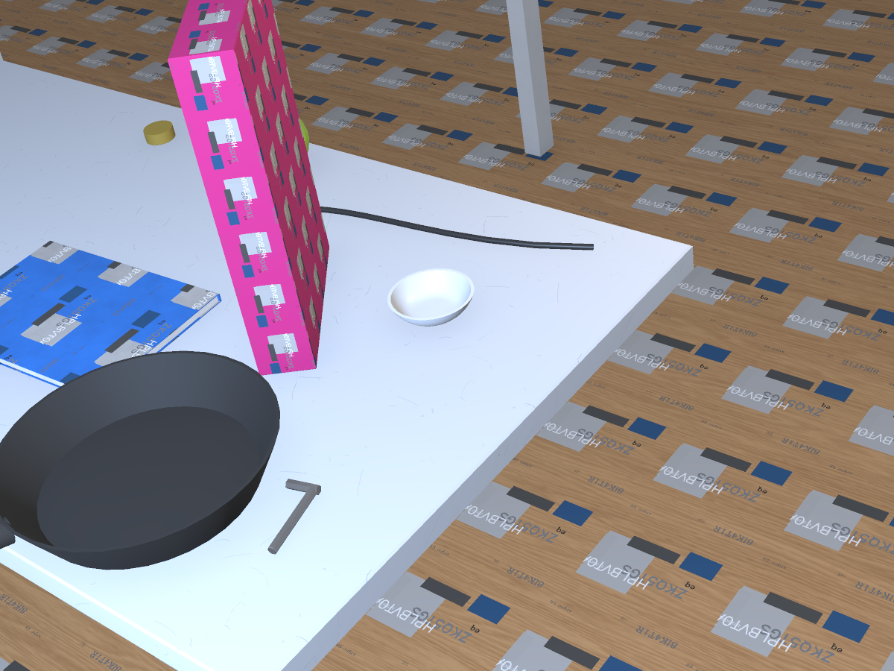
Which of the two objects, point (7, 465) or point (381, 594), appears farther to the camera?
point (7, 465)

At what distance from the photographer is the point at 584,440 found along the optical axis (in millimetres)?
2110

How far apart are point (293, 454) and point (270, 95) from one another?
30.4 centimetres

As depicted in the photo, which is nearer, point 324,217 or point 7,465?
point 7,465

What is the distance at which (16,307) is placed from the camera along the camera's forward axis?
4.430 ft

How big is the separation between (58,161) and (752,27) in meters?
2.004

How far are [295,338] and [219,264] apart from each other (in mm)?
222

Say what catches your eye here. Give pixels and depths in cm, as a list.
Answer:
- bowl (430, 297): 127.1 cm
- book (89, 312): 132.4 cm

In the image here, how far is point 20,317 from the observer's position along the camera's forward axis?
4.381ft

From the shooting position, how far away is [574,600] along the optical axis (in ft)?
6.092

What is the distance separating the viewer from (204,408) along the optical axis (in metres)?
1.187

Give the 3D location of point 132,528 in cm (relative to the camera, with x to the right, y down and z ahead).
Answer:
(-24.9, 15.3, 107.7)

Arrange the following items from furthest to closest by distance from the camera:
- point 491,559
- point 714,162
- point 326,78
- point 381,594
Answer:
point 326,78, point 714,162, point 491,559, point 381,594

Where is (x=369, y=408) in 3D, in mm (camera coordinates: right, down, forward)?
(-67, 63, 1160)

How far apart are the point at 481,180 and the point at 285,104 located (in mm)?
1579

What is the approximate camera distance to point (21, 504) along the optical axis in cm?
109.9

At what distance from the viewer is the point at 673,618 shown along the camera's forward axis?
5.929 ft

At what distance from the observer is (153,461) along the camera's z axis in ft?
3.738
